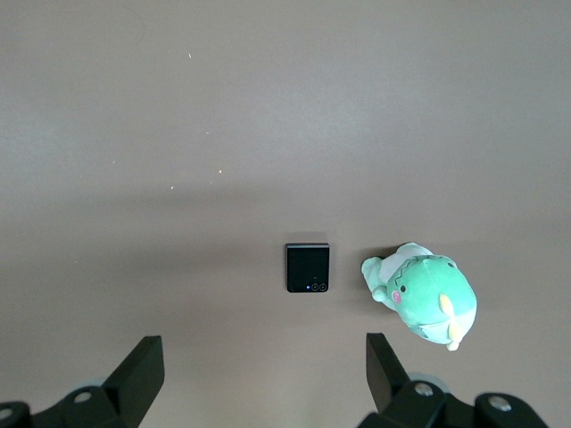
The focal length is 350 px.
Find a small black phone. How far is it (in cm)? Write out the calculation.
Pixel: (307, 267)
Opposite edges: (307, 243), (307, 292)
Size in pixels = 292 - 243 = 49 px
Real size ≈ 8.3 cm
Depth = focal length · real size / size in pixels = 350 · 8.3 / 49 = 59.3 cm
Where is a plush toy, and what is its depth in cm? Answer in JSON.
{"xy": [427, 293], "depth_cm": 41.4}
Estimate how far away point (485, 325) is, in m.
0.618
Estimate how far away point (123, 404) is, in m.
0.115
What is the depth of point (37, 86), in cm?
52.0
